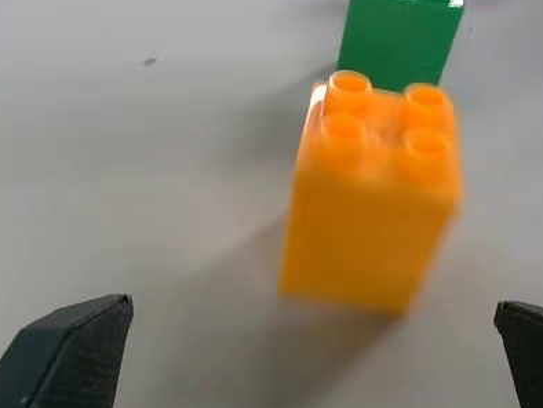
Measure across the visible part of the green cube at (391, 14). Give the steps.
Physical span ≈ 3.3 cm
Edge pixels: (347, 6), (458, 27)
Apparent span = sqrt((458 - 347)^2 + (27 - 6)^2) = 113 px
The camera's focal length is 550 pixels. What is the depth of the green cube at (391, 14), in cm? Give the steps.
Depth = focal length * physical span / apparent span = 550 * 3.3 / 113 = 16.1 cm
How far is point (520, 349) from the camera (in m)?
0.093
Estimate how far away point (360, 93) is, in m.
0.114
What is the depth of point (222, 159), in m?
0.156
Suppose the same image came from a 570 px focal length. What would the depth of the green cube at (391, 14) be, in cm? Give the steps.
Depth = focal length * physical span / apparent span = 570 * 3.3 / 113 = 16.6 cm
